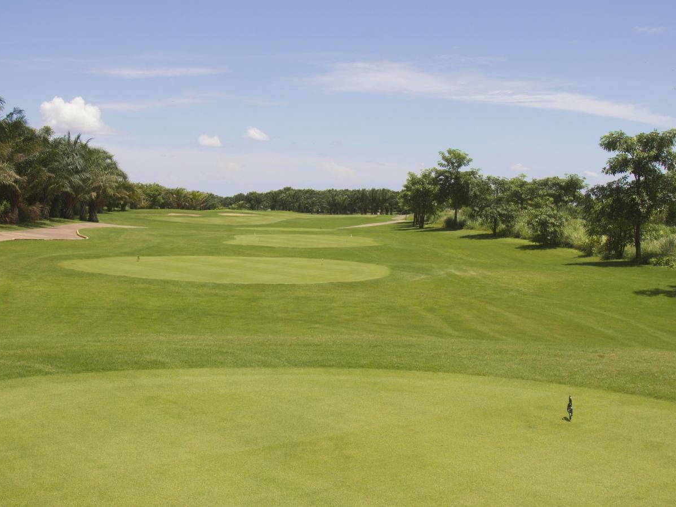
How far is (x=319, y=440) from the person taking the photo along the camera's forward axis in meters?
6.00

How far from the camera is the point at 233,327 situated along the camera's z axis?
15667mm

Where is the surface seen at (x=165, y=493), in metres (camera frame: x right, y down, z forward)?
(-1.37, 1.90, 4.73)

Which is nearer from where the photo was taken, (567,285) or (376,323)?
(376,323)

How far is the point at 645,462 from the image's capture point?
5714 mm

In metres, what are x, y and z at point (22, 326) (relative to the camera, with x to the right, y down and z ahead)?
(-7.88, 1.83, 14.77)

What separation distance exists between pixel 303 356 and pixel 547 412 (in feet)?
14.7

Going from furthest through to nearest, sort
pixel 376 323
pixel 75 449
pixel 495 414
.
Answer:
pixel 376 323
pixel 495 414
pixel 75 449

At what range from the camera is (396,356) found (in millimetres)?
10843

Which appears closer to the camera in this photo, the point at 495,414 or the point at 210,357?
the point at 495,414

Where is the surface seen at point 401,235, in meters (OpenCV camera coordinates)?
(6.57, -1.90, 62.91)

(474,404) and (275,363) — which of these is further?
(275,363)

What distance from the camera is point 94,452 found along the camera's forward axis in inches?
216

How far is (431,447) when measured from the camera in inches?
233

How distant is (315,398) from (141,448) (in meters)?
2.42

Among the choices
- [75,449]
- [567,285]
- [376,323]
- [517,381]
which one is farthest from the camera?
[567,285]

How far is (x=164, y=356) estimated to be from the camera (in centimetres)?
1012

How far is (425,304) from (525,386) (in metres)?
11.6

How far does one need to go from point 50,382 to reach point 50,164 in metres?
58.5

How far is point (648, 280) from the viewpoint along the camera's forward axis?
1030 inches

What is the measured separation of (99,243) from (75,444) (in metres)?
35.6

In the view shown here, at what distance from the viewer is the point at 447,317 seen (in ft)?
60.0

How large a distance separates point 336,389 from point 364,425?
148cm
